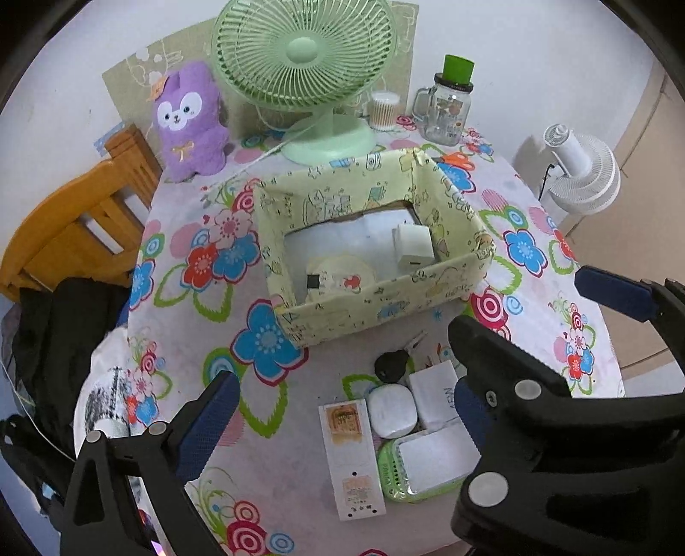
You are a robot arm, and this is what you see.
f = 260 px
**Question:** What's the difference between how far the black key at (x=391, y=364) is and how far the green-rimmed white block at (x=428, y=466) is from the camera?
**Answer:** Behind the green-rimmed white block at (x=428, y=466), at a greater camera distance, sits the black key at (x=391, y=364), by 0.074 meters.

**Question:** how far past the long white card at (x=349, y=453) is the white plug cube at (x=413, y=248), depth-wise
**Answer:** The extra depth of the white plug cube at (x=413, y=248) over the long white card at (x=349, y=453) is 0.075 meters.

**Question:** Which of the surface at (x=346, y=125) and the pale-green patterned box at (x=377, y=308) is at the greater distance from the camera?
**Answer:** Between the pale-green patterned box at (x=377, y=308) and the surface at (x=346, y=125), the one that lies farther from the camera is the surface at (x=346, y=125).

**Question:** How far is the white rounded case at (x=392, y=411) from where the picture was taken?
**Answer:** The camera is separated from the white rounded case at (x=392, y=411) by 0.227 meters.

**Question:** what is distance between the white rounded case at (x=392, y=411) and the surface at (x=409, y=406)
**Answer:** The straight-line distance between the white rounded case at (x=392, y=411) and the surface at (x=409, y=406) is 0.017 meters.

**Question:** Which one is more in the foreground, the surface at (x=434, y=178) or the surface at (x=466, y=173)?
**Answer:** From the camera's viewpoint, the closer of the surface at (x=434, y=178) and the surface at (x=466, y=173) is the surface at (x=434, y=178).

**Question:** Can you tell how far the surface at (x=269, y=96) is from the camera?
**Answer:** The image puts the surface at (x=269, y=96) at a depth of 0.250 meters.

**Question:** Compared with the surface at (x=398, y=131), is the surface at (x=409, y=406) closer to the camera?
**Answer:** yes

